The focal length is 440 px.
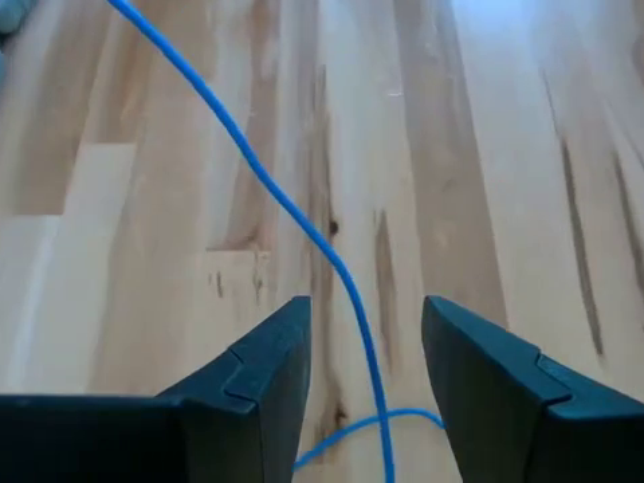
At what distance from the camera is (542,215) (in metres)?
0.261

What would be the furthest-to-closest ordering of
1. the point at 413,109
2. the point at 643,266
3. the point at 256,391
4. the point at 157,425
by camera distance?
the point at 413,109 → the point at 643,266 → the point at 256,391 → the point at 157,425

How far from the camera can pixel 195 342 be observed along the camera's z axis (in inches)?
9.29

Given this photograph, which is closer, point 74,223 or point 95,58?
point 74,223

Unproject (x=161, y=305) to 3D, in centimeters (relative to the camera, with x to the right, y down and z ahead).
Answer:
(-9.1, 3.6, 24.5)

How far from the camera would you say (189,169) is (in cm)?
27.9

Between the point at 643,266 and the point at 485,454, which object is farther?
the point at 643,266

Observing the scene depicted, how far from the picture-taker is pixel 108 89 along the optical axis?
307 millimetres

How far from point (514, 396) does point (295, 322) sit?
41mm

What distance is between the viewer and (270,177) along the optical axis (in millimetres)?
275

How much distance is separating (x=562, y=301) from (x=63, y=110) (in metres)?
0.344

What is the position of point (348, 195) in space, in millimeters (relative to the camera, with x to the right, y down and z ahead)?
(16, -29, 270)

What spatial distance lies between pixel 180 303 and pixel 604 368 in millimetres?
231

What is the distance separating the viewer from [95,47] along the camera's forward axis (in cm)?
32.2

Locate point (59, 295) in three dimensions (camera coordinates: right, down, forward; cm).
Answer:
(-15.2, 3.2, 24.8)

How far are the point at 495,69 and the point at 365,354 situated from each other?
8.66 inches

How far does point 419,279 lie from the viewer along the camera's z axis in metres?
0.248

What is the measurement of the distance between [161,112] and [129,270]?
11.5 cm

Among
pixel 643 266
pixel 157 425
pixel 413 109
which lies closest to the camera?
pixel 157 425

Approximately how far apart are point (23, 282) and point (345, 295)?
7.47 inches

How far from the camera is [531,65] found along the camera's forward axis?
1.006ft

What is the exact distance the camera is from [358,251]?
0.255 metres
